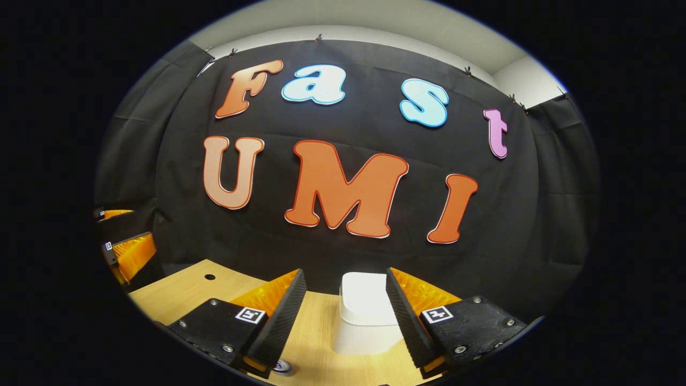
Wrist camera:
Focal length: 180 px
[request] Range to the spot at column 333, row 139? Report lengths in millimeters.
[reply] 474 millimeters
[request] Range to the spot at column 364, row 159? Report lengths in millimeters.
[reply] 485 millimeters
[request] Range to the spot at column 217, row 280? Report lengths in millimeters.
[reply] 497 millimeters
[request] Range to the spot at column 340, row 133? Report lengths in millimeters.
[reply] 472 millimeters
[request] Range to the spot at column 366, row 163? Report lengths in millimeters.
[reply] 482 millimeters
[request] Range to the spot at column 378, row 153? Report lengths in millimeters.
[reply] 482 millimeters
